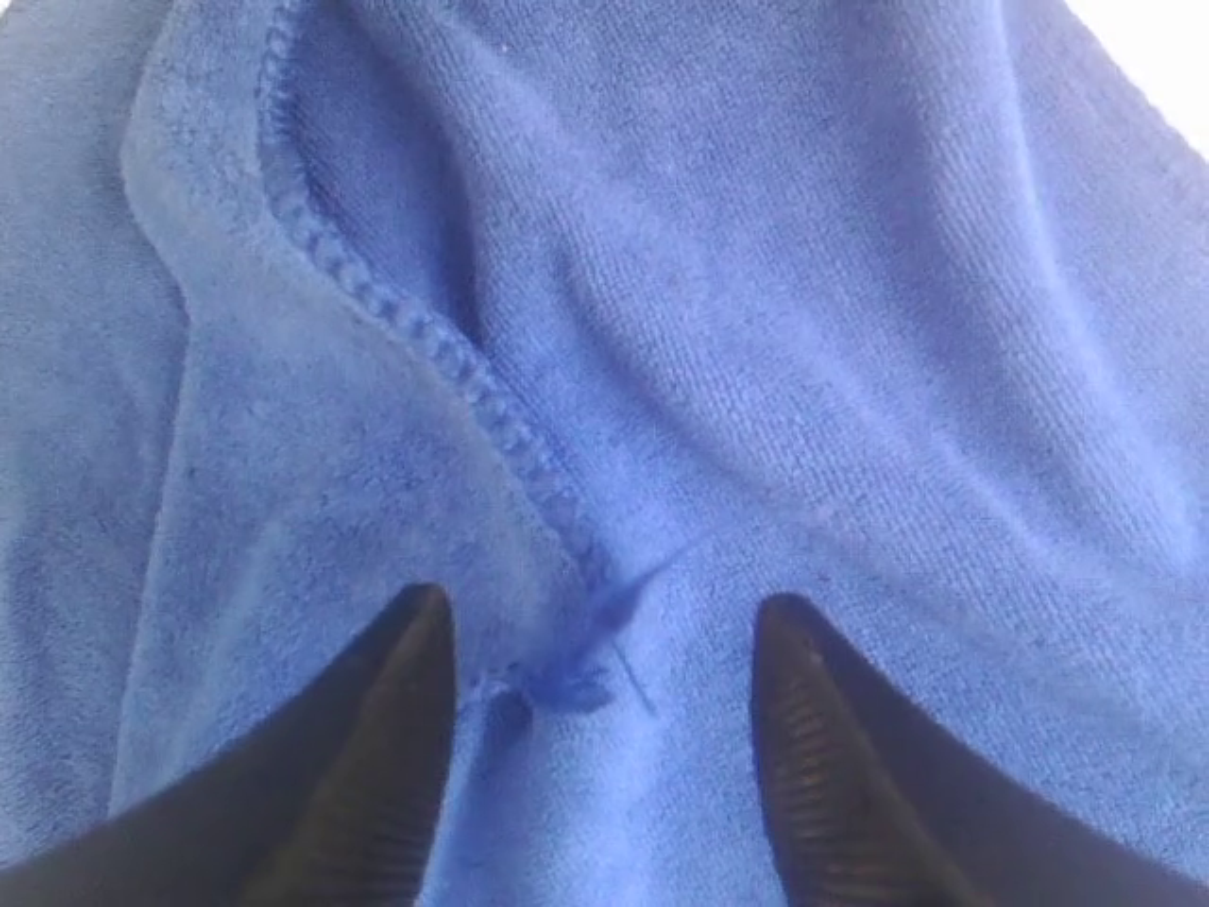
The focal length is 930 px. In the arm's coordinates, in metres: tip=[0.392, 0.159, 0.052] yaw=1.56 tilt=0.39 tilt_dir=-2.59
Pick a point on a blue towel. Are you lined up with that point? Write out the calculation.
Blue towel: pixel (535, 307)
Going straight down, the gripper lands at: (633, 613)
Offset right in the picture ≈ -0.018 m
Offset up in the picture ≈ 0.049 m
Picture right, in the arm's axes = (cos(yaw), sin(yaw)) = (cos(1.56), sin(1.56)) = (0.011, 1.000)
Picture up, in the arm's axes = (-sin(yaw), cos(yaw)) = (-1.000, 0.011)
Move = offset right * picture right + offset up * picture up = -0.018 * (0.011, 1.000) + 0.049 * (-1.000, 0.011) = (-0.049, -0.017) m
Goal = tip + move = (0.392, 0.159) + (-0.049, -0.017) = (0.343, 0.142) m
Length of the move = sqrt((-0.049)^2 + (-0.017)^2) = 0.052 m
Lined up (within 0.02 m)? 0.052 >= 0.02, so no
